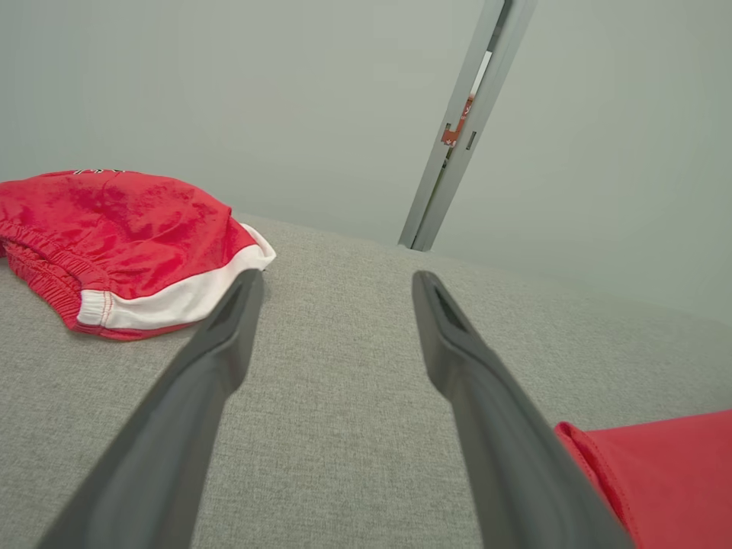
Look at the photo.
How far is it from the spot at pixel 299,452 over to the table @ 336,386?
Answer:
About 5.4 cm
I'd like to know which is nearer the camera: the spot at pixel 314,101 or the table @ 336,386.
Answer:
The table @ 336,386
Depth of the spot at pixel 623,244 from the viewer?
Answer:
About 86.7 cm
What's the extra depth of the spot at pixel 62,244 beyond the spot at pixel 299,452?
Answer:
About 6.4 cm
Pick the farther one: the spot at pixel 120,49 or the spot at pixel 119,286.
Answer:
The spot at pixel 120,49
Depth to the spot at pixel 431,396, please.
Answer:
About 27.3 cm
